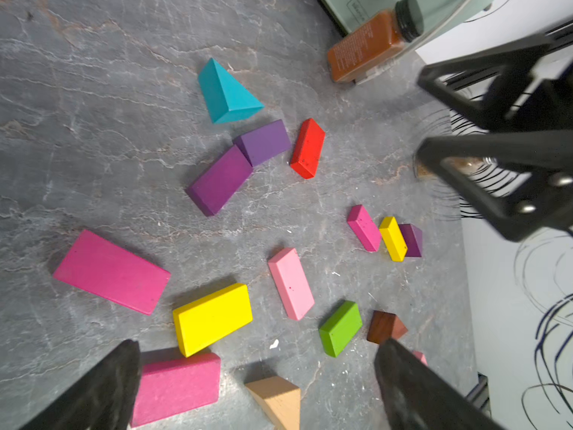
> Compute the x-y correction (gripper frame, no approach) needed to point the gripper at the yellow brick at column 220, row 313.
left: 3 cm, down: 7 cm
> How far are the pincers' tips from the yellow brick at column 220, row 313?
11 cm
